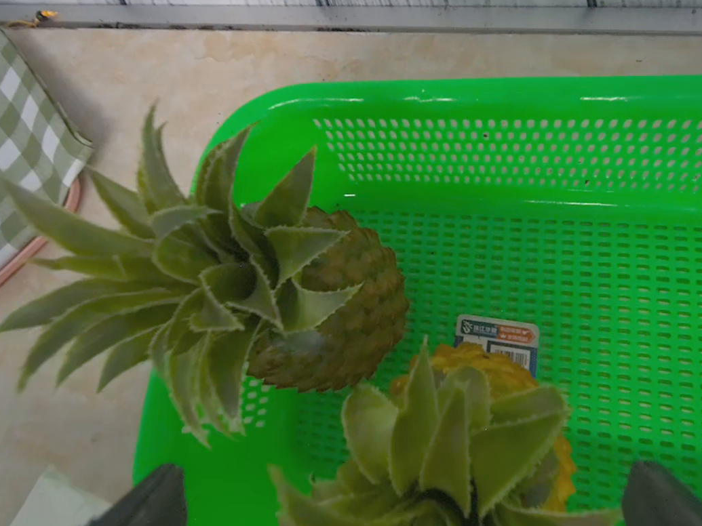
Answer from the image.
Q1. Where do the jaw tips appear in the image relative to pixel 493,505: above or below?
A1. above

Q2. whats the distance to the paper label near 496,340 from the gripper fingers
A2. 21.7 centimeters

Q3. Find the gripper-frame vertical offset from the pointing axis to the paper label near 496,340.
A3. down: 11.8 centimeters

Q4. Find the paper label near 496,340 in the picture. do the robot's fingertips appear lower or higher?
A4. lower

